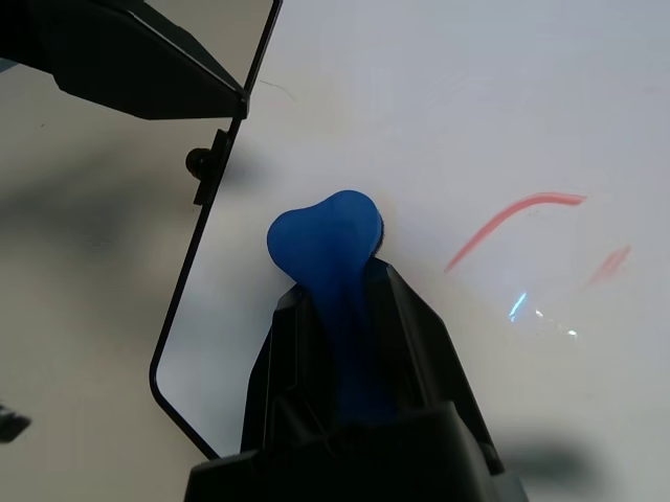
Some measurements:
Quick check: how far is the eraser at column 324, row 236 from the spot at column 511, row 217?
Answer:
5.9 cm
distance from camera to the eraser at column 324, row 236?
Answer:
12.6 cm
depth from camera for the spot at column 511, row 217
Answer:
12.8 cm
Distance of the spot at column 348, row 281 relative to the spot at column 319, row 314?
Answer:
1.2 cm
